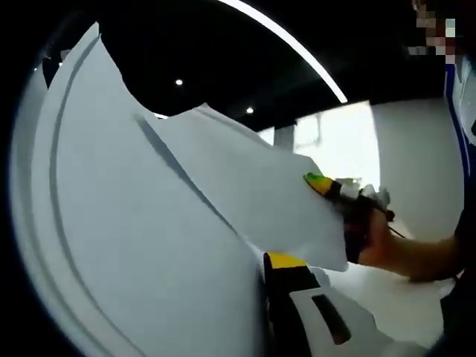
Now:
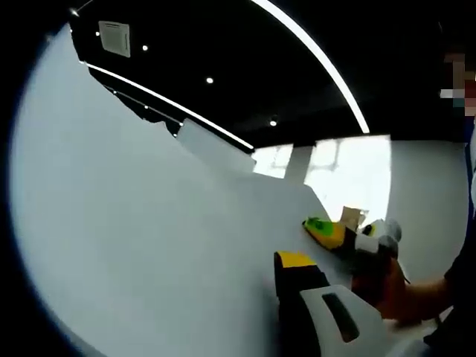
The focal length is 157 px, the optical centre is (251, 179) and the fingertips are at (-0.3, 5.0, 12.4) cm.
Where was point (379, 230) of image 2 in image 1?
[367, 191]
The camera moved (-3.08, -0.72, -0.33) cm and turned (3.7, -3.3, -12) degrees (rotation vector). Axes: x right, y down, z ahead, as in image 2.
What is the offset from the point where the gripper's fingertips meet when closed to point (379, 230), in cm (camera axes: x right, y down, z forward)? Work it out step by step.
In image 1: (367, 191)
Lens distortion: too large to triangulate
Depth ~ 18.2 cm
Right of the camera ~ 20.9 cm
Down from the camera ~ 8.3 cm
From the fingertips = (right, down, depth) - fingertips = (20.9, 8.3, 18.2) - (-0.3, 5.0, 12.4) = (21.2, 3.3, 5.8) cm
Would closing now pinch that exact spot? no
